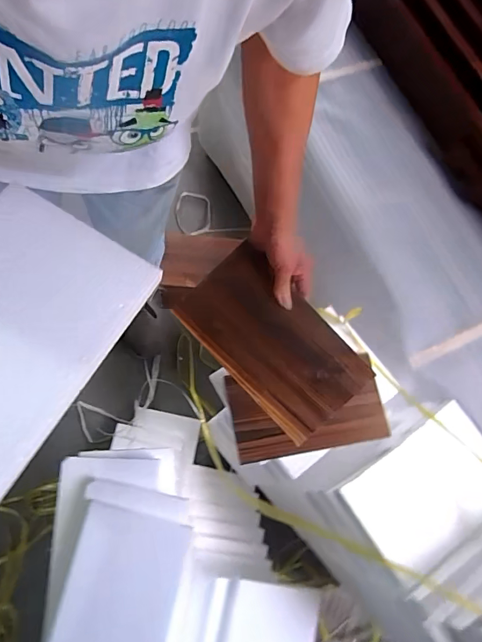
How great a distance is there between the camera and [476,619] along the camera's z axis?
1.877 ft

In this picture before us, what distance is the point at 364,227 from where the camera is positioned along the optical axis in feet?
3.585

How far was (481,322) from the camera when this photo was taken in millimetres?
1045

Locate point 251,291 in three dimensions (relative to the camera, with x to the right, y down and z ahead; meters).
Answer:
(0.011, -0.039, 0.602)

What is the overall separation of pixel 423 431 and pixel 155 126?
0.669 m

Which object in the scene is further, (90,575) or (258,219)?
(90,575)

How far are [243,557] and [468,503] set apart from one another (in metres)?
0.507

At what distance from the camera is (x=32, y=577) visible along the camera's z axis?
974 mm

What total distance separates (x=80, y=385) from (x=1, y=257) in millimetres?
139

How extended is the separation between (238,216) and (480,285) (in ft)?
2.186

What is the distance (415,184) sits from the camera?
3.775 feet

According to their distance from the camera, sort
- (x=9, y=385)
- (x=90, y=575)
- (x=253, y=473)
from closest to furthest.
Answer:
1. (x=9, y=385)
2. (x=90, y=575)
3. (x=253, y=473)

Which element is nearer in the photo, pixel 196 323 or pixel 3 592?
pixel 196 323

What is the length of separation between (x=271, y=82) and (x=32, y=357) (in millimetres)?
359

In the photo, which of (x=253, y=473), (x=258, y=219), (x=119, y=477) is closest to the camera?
(x=258, y=219)

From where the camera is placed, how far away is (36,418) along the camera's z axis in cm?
33.5

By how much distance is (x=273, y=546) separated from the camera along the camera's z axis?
100.2 cm

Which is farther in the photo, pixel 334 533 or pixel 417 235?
pixel 417 235

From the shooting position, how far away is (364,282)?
1.044m

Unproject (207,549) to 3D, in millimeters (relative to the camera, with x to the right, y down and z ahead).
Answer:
(-82, 526, 948)

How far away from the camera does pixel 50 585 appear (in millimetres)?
666

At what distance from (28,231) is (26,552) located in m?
0.952

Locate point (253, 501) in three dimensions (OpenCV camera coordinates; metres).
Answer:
(0.025, 0.456, 1.051)
